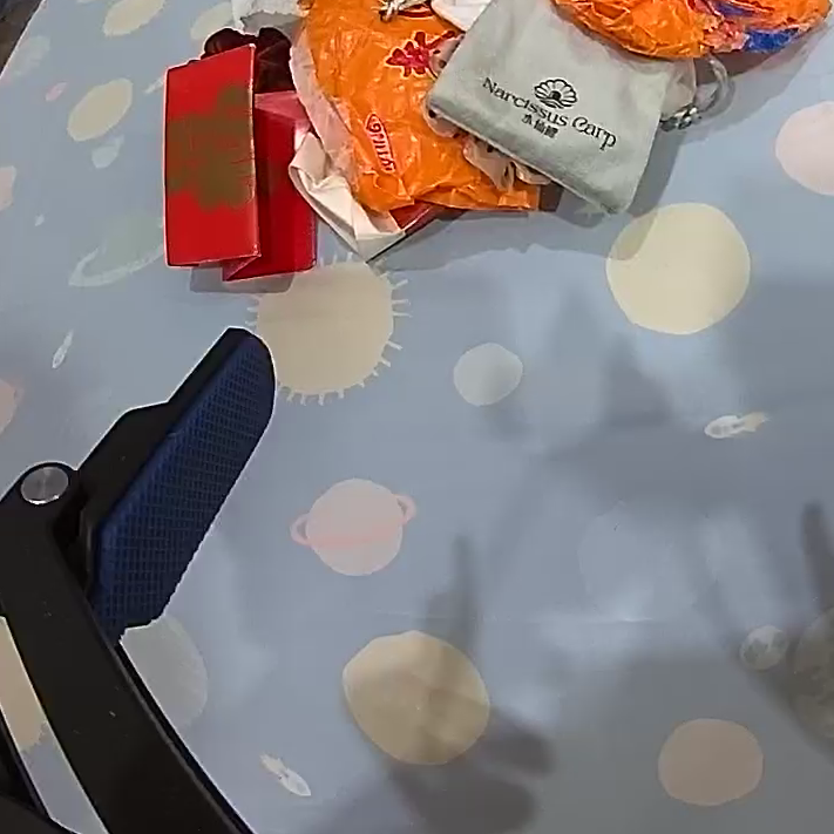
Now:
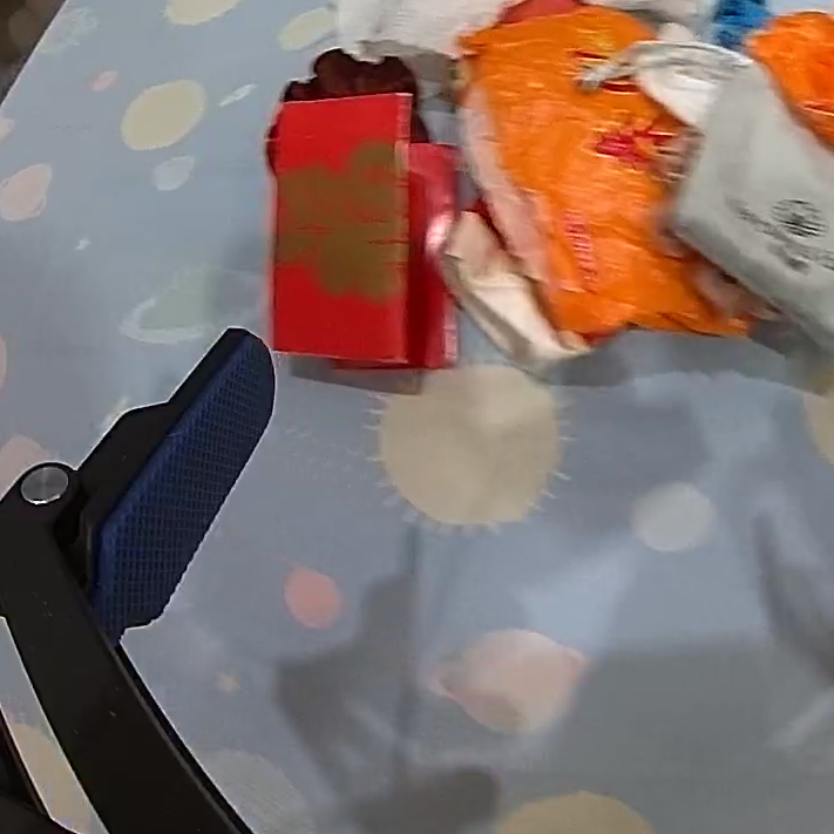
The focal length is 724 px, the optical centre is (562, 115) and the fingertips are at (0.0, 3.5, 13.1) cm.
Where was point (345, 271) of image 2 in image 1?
[215, 191]
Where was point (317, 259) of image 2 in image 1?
[194, 186]
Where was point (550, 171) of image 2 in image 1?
[355, 85]
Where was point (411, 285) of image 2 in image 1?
[265, 196]
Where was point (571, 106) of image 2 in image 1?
[373, 32]
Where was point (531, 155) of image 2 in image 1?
[340, 74]
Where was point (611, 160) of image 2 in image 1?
[403, 69]
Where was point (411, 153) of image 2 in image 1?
[263, 93]
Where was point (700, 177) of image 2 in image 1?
[455, 66]
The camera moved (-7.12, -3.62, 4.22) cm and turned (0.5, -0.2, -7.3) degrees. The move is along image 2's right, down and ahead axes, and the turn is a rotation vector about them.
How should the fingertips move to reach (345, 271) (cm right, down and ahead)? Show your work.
Match in image 1: (215, 191)
Lens distortion: too large to triangulate
Depth by eye ≈ 22.5 cm
Right of the camera ≈ -7.1 cm
Down from the camera ≈ 5.1 cm
Offset = (right, down, depth) − fingertips = (-7.1, 5.1, 22.5) − (0.0, 3.5, 13.1) = (-7.1, 1.6, 9.4) cm
Between the fingers? no
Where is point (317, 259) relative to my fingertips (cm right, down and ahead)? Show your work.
Match in image 1: (194, 186)
Lens distortion: too large to triangulate
Depth by eye ≈ 23.0 cm
Right of the camera ≈ -8.2 cm
Down from the camera ≈ 4.9 cm
Offset = (right, down, depth) − fingertips = (-8.2, 4.9, 23.0) − (0.0, 3.5, 13.1) = (-8.2, 1.4, 9.9) cm
Between the fingers? no
